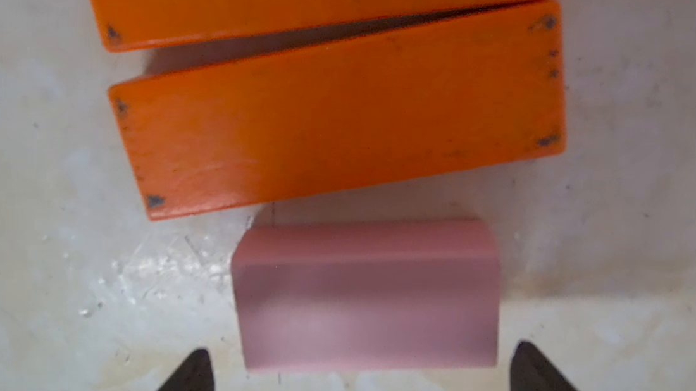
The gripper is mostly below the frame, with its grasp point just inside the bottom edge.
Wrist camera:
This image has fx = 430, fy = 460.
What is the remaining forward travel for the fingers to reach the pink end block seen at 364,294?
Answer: 0.6 cm from the fingertips.
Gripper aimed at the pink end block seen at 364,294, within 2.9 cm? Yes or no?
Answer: yes
